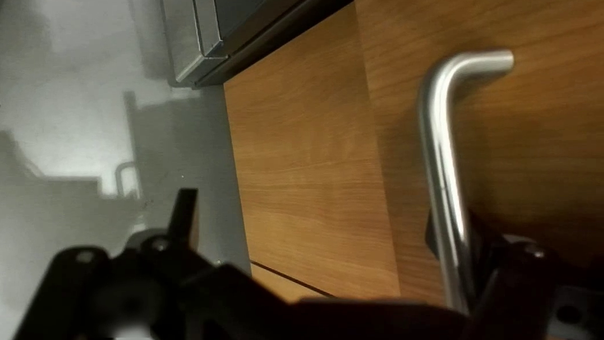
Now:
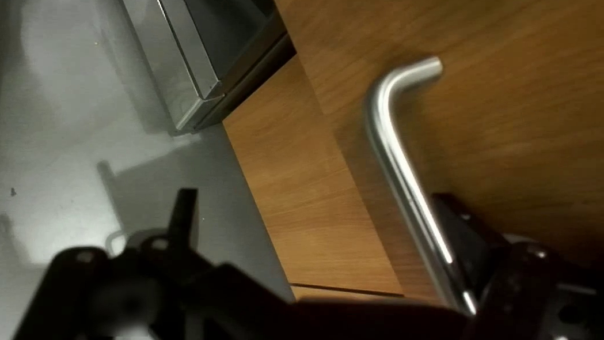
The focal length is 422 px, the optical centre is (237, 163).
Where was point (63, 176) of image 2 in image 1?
[50, 100]
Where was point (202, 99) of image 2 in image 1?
[203, 56]
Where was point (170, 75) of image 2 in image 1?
[179, 23]
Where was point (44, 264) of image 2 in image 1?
[14, 183]
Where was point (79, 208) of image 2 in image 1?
[60, 136]
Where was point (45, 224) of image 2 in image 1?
[23, 143]
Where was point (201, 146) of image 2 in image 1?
[198, 103]
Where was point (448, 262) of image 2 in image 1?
moved
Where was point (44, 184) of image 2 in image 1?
[30, 104]
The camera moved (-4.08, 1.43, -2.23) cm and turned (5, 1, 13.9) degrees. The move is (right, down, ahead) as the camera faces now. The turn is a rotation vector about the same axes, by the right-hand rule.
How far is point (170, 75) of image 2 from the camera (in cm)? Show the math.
In image 1: (179, 23)
Lens distortion: small
With the camera's turn undone = (179, 23) rotated by (-5, -1, -13.9) degrees = (146, 80)
Disparity in x = 146 - 170 = -24 px
Pixels from centre = 146 - 237 = -91 px
Depth = (focal length * move right - pixels from centre * move ahead) / disparity = (422 * (-4.08) - (-91) * (-2.23)) / (-24) = (-1721.76 - 202.93) / (-24) = -1924.69 / (-24) = 80.2 cm
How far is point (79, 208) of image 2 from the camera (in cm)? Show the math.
In image 1: (60, 136)
Lens distortion: small
With the camera's turn undone = (60, 136) rotated by (-5, -1, -13.9) degrees = (54, 217)
Disparity in x = 54 - 79 = -25 px
Pixels from centre = 54 - 237 = -183 px
Depth = (focal length * move right - pixels from centre * move ahead) / disparity = (422 * (-4.08) - (-183) * (-2.23)) / (-25) = (-1721.76 - 408.09) / (-25) = -2129.85 / (-25) = 85.2 cm
